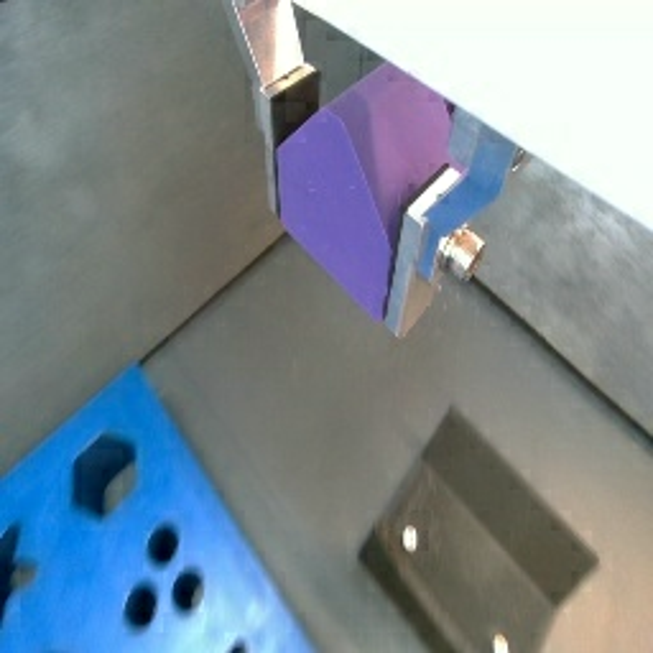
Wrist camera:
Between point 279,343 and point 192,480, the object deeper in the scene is point 279,343.
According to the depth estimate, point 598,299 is 34.3 cm from the camera.
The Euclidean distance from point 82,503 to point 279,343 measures 17.3 cm.
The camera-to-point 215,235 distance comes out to 36.1 cm.
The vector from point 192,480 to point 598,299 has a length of 34.8 cm.
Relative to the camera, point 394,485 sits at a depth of 31.2 cm.
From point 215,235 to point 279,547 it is 20.6 cm.
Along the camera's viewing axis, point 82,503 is 25.7 cm out.
